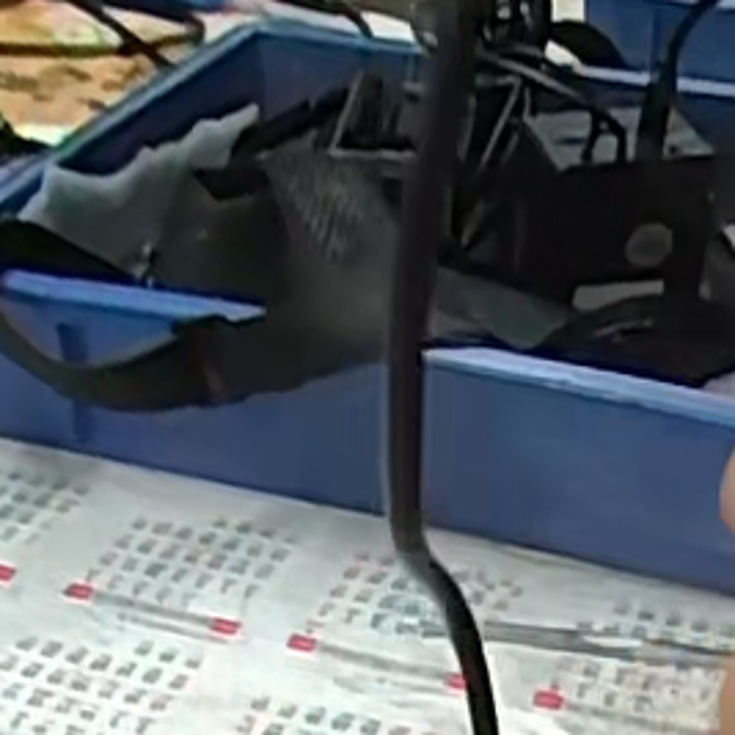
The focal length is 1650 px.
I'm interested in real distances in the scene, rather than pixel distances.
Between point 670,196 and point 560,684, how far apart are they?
232 mm

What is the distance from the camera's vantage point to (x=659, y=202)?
2.138ft

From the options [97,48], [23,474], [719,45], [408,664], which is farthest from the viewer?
[97,48]

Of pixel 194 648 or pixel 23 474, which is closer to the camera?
pixel 194 648

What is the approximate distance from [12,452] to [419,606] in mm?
170

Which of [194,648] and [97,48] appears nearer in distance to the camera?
[194,648]

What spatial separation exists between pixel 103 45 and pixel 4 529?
0.45m

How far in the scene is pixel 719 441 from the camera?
49.2cm

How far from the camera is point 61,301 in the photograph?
0.57 metres

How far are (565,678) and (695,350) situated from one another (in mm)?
149

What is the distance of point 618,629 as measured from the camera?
51.7 centimetres

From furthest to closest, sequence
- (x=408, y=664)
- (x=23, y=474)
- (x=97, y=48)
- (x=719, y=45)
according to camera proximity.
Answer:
(x=97, y=48) → (x=719, y=45) → (x=23, y=474) → (x=408, y=664)

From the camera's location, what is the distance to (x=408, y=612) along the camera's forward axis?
528mm

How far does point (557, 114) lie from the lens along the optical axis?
25.53 inches

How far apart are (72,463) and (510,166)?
0.21 meters

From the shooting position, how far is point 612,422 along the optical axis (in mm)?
508

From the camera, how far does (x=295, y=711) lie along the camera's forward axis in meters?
0.49

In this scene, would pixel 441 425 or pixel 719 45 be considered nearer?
pixel 441 425

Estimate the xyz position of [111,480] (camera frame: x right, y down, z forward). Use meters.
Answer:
(-0.091, 0.041, 0.596)

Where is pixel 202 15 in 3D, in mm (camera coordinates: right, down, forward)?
(-93, -199, 990)

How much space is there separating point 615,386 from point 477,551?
8.5 cm

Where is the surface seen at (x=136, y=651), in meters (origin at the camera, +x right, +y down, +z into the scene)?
(-0.073, 0.089, 0.519)

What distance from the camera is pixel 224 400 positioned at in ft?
1.77
